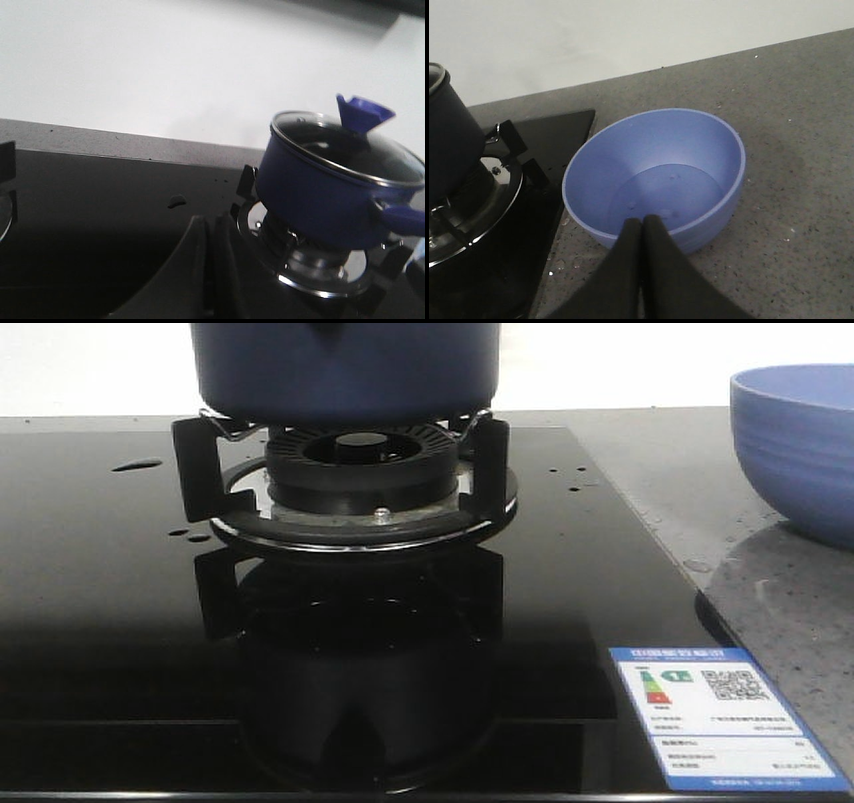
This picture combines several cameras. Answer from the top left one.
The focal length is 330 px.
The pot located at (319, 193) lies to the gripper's right.
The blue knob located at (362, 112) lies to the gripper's right.
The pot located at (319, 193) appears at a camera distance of 12 inches.
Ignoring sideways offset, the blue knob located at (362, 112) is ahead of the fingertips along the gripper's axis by 8 inches.
